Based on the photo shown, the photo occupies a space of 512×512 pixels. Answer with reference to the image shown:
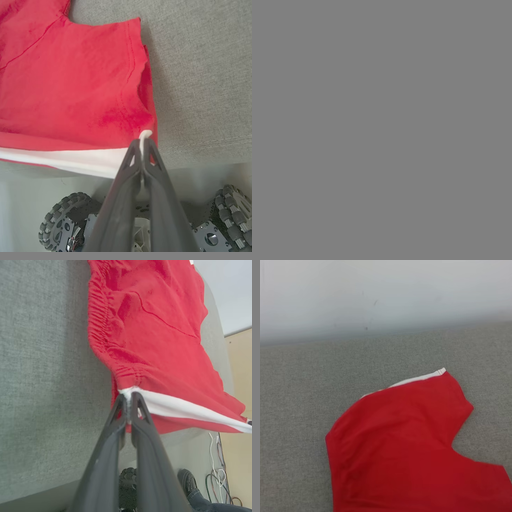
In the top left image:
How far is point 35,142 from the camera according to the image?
219mm

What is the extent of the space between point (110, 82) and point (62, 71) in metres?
0.07

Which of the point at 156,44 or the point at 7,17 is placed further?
the point at 7,17

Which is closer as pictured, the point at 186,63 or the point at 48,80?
the point at 186,63

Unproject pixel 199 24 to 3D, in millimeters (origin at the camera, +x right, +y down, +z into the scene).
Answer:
(67, -93, 154)

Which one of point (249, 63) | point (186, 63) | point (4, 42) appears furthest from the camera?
point (4, 42)

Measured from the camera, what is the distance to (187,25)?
160 millimetres

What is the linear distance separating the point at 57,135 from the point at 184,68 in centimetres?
16.7

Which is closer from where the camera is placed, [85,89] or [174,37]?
[174,37]

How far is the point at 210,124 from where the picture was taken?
0.504 ft

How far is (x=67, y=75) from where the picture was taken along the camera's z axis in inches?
8.73

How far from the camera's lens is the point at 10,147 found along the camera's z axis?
0.764 ft

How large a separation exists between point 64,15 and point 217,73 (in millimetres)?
195

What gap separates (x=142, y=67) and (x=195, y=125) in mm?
76

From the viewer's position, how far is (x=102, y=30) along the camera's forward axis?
0.20m

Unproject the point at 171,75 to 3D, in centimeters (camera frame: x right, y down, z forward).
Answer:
(4.5, -5.1, 17.0)

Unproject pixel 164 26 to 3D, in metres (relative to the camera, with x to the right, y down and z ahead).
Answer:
(0.038, -0.098, 0.170)

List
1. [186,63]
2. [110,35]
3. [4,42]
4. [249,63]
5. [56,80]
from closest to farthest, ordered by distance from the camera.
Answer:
[249,63] → [186,63] → [110,35] → [56,80] → [4,42]

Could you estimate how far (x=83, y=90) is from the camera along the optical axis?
0.21 m

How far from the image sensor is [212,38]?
0.15 metres

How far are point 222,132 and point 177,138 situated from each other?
0.04m

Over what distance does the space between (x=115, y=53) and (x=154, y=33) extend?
1.79 inches

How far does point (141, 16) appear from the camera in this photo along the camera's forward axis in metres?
0.18
